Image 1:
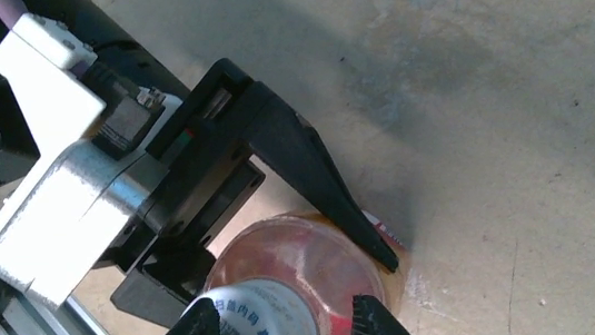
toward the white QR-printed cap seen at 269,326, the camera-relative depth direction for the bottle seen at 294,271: closer
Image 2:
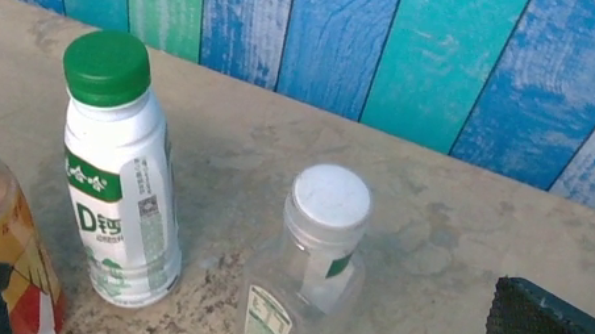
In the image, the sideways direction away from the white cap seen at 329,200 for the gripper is left.
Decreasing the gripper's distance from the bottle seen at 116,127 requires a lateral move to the left.
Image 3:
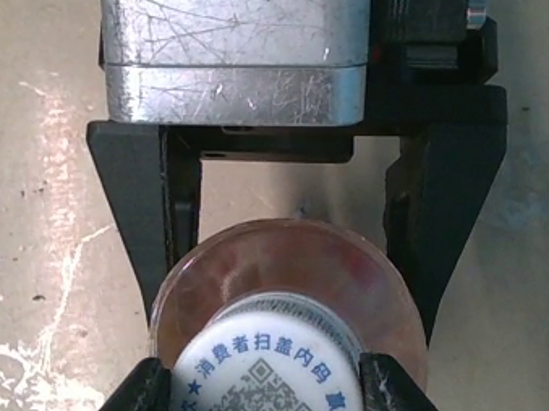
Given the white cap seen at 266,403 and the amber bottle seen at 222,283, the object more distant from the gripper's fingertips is the amber bottle.
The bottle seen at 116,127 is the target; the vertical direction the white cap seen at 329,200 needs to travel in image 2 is up.
